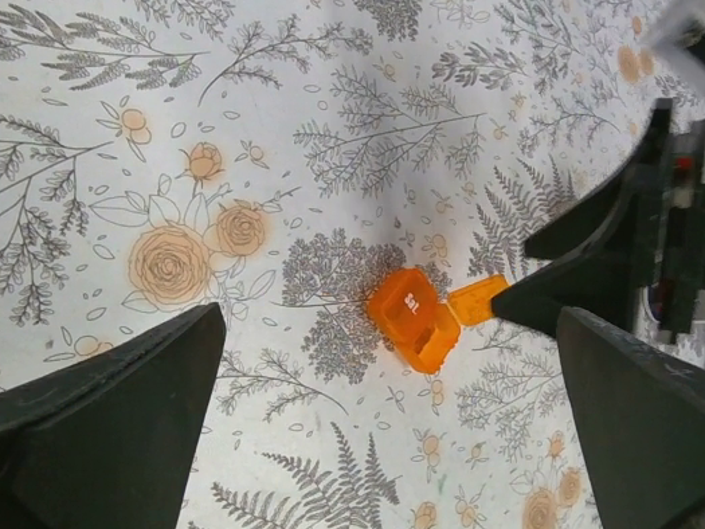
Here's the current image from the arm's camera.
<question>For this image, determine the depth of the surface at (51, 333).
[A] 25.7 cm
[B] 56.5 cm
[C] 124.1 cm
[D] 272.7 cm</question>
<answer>[A]</answer>
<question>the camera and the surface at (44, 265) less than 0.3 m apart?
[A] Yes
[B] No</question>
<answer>[A]</answer>
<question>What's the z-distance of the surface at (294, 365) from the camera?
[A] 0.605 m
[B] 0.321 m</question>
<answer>[B]</answer>
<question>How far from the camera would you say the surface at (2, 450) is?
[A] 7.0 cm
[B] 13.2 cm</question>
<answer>[A]</answer>
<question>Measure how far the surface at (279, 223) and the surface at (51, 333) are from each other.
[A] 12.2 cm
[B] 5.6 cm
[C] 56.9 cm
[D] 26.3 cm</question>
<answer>[A]</answer>
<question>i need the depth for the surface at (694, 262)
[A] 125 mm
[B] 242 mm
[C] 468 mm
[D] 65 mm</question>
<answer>[B]</answer>
